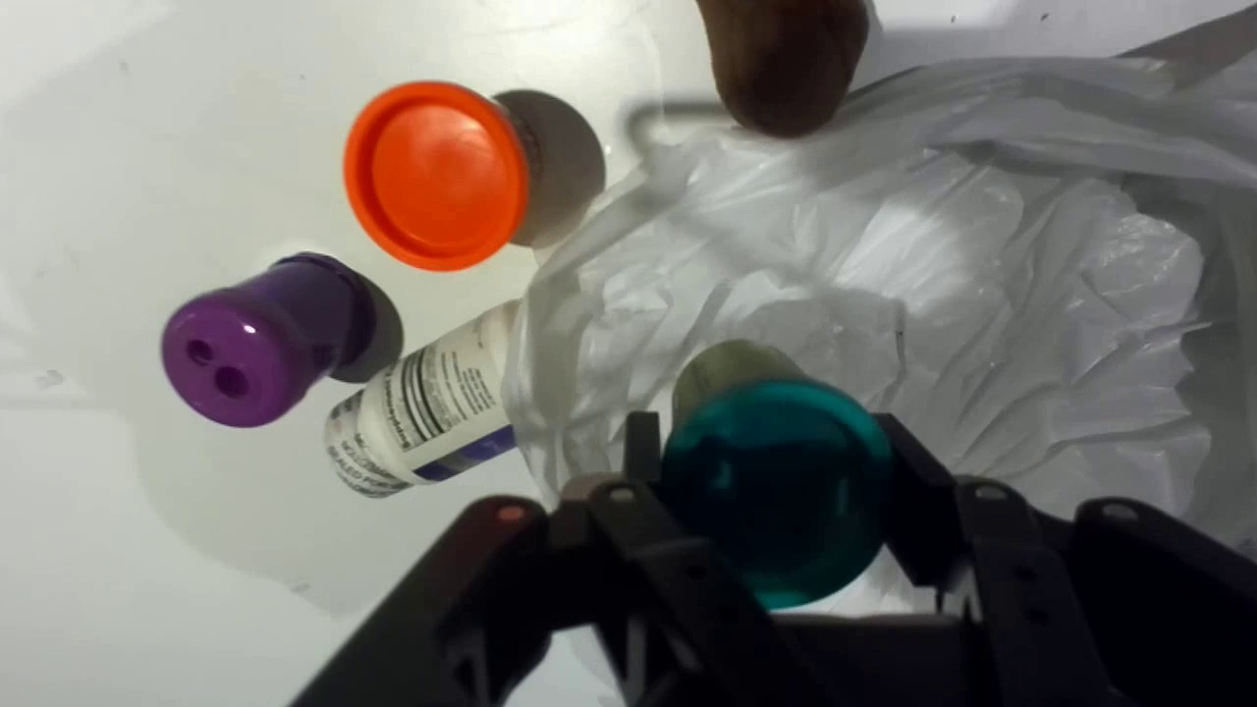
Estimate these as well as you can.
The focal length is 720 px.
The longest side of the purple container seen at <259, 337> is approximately 0.071 meters.
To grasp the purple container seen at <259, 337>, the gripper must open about 0.041 meters.
